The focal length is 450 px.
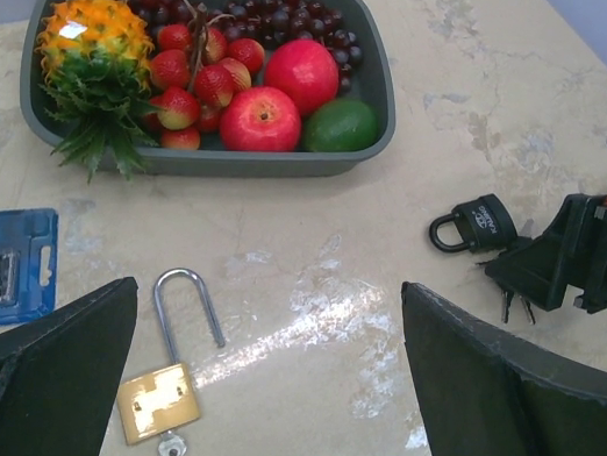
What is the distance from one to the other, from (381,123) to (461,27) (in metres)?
0.293

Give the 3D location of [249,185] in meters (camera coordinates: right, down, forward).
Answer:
(-0.055, -0.044, 0.462)

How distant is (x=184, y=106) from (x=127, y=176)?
0.276 feet

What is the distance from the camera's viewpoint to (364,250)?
46.0 centimetres

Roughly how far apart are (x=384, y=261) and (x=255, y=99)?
202 mm

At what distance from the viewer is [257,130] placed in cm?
41.2

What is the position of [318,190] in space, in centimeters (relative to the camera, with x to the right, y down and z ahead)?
(1.5, -4.0, 47.7)

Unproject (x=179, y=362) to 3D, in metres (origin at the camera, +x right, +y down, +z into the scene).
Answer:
(-0.103, 0.112, 0.377)

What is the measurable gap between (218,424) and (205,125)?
271 mm

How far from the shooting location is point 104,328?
12.0 centimetres

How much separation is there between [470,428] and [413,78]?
54.7cm

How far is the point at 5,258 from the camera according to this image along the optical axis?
1.223 feet

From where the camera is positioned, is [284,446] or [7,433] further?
[284,446]

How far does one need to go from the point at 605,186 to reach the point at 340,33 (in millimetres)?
382

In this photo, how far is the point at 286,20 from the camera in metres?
0.496

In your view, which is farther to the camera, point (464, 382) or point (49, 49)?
point (49, 49)

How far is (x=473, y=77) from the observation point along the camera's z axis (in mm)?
605

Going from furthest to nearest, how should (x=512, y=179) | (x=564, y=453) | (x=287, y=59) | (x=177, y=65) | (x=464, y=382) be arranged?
(x=512, y=179), (x=287, y=59), (x=177, y=65), (x=464, y=382), (x=564, y=453)

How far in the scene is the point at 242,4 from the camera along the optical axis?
0.518 m

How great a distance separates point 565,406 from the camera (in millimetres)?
62

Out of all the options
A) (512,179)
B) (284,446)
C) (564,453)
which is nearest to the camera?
(564,453)

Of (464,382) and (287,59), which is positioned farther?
(287,59)

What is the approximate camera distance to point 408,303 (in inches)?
5.50
